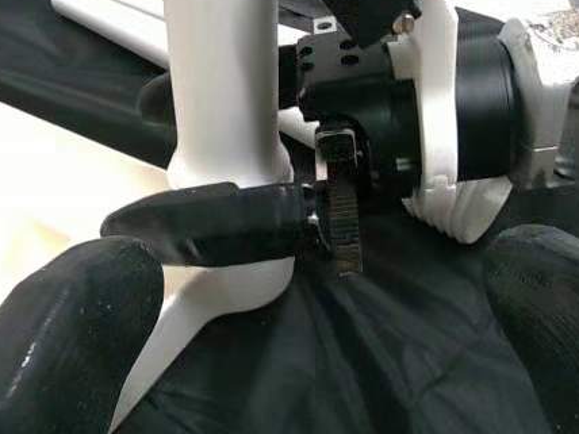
Q: Is the point at [245, 230] more in the foreground than the point at [295, 315]? Write 1 for yes and 0 for no.
A: 1
Q: How much distance separates the camera from the point at [407, 85]? I need it in centimeters. Just the number.
A: 16.9
Q: Give me the depth of the point at [313, 406]. I need it in centimeters. Just the number.
A: 20.1
Q: is the point at [411, 333] closer than 31 cm to the camera
Write 1 for yes and 0 for no.
A: 1
Q: I want to know how far the point at [106, 277] is from the point at [245, 230]. I need it in centimeters. Just the number.
A: 8.3
Q: Looking at this photo, what's the depth of the point at [445, 386]? I need it in centimeters. Just the number.
A: 21.0
